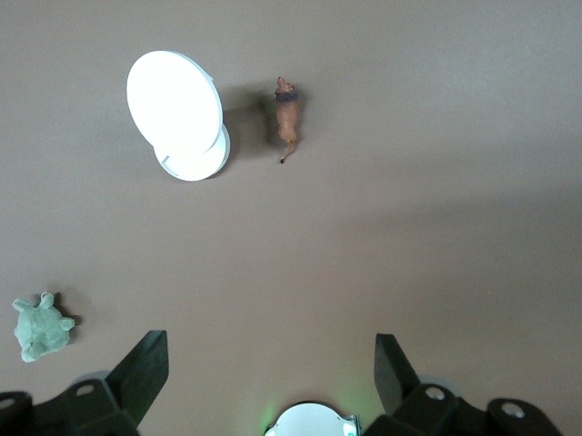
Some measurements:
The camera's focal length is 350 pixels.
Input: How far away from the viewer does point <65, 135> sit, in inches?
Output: 23.3 in
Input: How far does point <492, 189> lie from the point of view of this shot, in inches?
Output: 23.8 in
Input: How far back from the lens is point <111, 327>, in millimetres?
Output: 681 mm
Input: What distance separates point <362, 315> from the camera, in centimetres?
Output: 66.7 cm
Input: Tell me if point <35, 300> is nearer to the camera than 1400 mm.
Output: yes
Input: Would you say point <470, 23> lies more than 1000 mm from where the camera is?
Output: no
